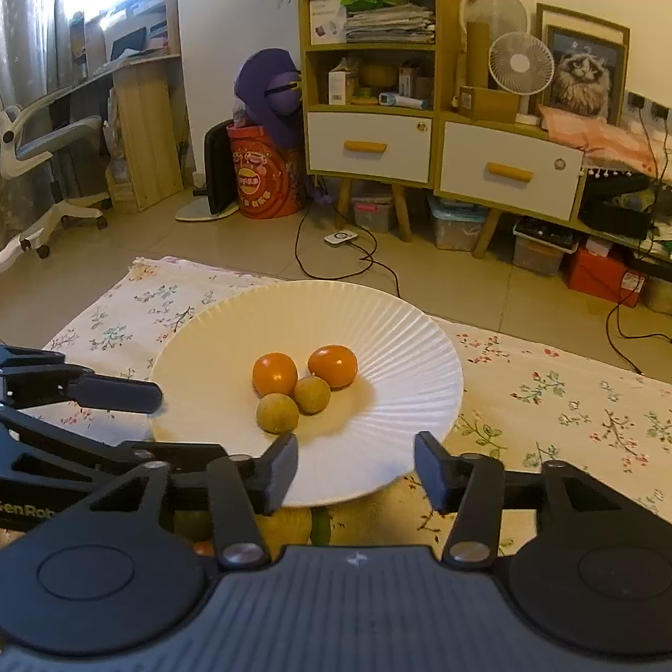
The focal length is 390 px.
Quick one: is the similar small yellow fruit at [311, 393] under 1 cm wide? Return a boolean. false
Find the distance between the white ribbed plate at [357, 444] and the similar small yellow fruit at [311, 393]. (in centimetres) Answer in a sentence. distance from the white ribbed plate at [357, 444] to the similar small yellow fruit at [311, 393] is roughly 4.6 cm
